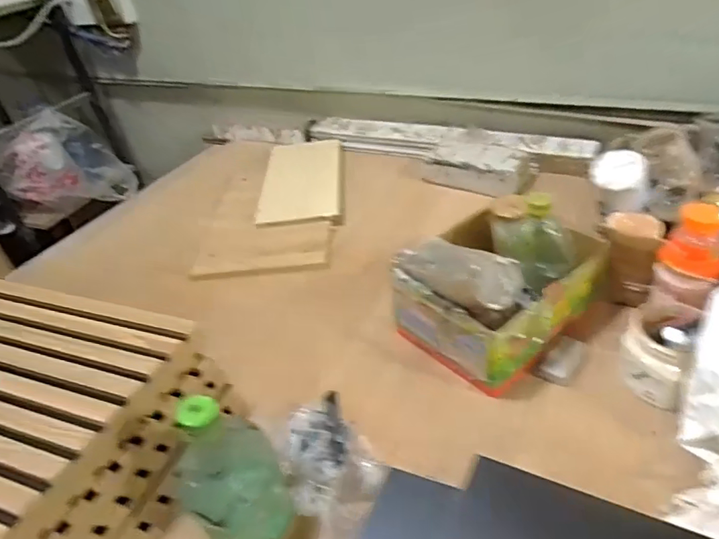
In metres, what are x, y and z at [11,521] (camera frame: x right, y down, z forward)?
(-0.274, 0.200, 0.431)

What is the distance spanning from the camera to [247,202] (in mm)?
1048

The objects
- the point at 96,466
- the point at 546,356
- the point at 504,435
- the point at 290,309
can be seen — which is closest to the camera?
the point at 96,466

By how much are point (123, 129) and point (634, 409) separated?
4.889 feet

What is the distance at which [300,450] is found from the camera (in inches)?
21.81

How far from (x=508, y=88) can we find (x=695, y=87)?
45.8cm

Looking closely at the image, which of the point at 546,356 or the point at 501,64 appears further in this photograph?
the point at 501,64

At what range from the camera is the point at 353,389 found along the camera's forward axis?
666 millimetres

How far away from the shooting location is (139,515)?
0.535 metres

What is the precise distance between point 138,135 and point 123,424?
48.72 inches

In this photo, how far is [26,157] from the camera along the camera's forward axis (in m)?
1.280

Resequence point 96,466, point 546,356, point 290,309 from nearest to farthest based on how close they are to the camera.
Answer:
point 96,466 → point 546,356 → point 290,309

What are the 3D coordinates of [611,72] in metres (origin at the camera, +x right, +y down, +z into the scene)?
(0.654, -0.512, 1.304)

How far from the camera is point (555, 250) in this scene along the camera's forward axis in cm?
65.5

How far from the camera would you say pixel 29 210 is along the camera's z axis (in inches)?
54.02

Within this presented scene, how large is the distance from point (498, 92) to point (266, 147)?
63.0 cm

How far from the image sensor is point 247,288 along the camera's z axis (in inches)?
32.16

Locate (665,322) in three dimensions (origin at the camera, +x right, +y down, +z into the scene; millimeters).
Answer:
(373, 64, 609)

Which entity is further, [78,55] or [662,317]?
[78,55]

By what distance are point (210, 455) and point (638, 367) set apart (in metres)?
0.465

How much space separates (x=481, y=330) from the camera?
1.927ft

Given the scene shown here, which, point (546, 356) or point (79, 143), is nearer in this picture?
point (546, 356)

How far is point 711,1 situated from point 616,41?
21.0 cm
